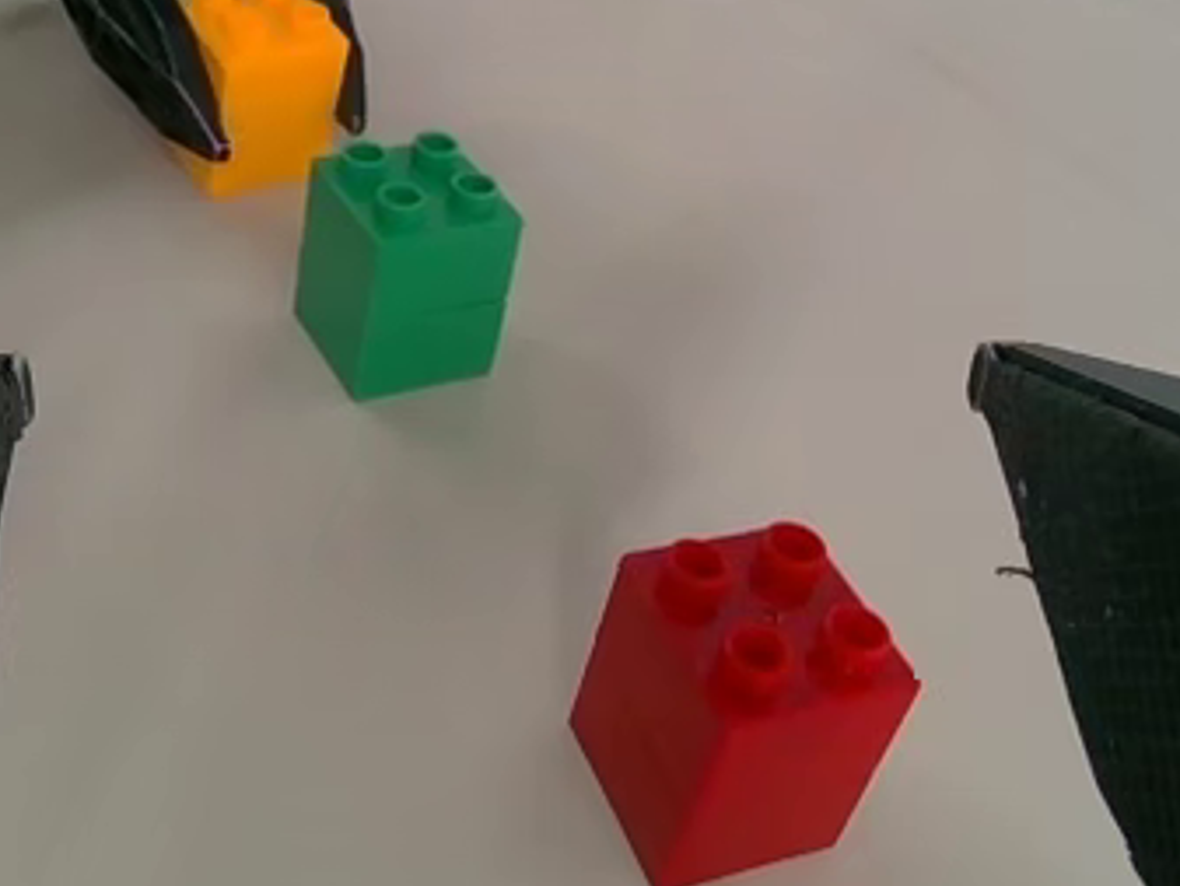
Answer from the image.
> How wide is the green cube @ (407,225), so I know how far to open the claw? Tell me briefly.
In reality, the green cube @ (407,225) is 4.2 cm wide.
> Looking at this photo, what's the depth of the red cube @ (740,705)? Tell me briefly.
From the lens, the red cube @ (740,705) is about 17.3 cm away.
